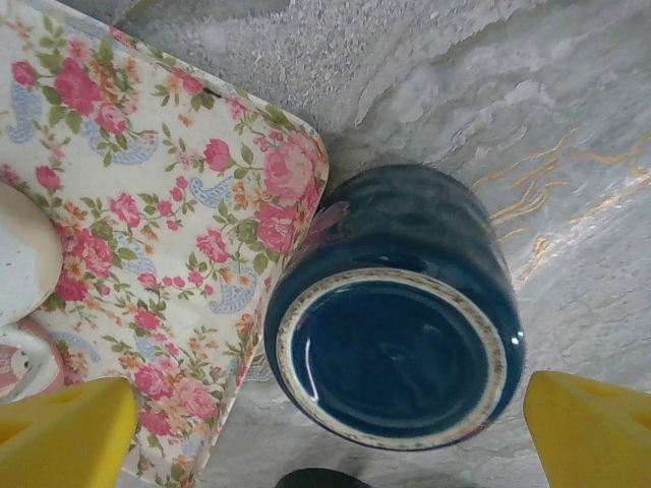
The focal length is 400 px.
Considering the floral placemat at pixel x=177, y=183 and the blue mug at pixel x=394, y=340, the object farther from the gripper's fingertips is the floral placemat.
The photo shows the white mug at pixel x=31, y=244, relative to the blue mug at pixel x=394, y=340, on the left.
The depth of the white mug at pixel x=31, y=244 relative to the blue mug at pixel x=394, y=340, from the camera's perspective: farther.
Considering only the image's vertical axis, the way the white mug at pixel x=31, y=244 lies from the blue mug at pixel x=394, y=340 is up.
